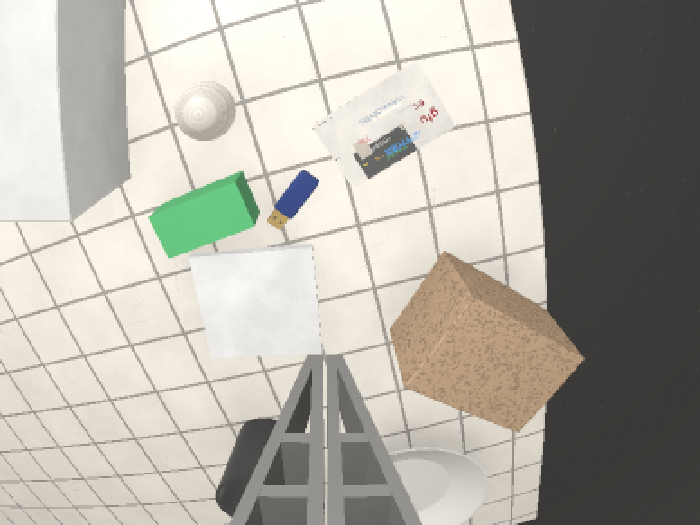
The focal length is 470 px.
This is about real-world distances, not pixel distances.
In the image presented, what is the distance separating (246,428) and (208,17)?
344 millimetres

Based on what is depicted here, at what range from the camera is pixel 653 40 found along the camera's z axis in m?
1.006

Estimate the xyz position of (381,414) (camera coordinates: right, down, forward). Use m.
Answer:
(0.031, 0.141, 0.424)

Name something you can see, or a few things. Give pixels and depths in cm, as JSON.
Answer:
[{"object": "block", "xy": [204, 215], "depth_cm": 30.1}, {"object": "USB stick", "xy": [293, 199], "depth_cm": 32.5}, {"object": "tile", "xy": [258, 302], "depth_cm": 35.9}, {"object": "ball", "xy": [204, 110], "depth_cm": 26.6}, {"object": "card", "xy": [385, 125], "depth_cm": 31.6}, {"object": "box", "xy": [480, 345], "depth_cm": 30.5}]

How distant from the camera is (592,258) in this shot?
1.265 metres

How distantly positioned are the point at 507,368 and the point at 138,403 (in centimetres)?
33.2

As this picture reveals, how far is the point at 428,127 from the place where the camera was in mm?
318

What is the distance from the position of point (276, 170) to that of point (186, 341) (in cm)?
16.7

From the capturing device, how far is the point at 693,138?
112.4 cm

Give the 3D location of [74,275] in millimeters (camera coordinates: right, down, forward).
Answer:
(-228, 9, 346)

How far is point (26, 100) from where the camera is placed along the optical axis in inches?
7.81

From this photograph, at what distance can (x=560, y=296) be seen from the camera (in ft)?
4.298

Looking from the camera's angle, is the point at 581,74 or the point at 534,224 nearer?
the point at 534,224

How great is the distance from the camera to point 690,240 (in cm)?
126.5

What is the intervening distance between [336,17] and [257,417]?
0.344m

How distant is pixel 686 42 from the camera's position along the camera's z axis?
100.6 cm

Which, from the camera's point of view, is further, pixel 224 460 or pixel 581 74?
pixel 581 74
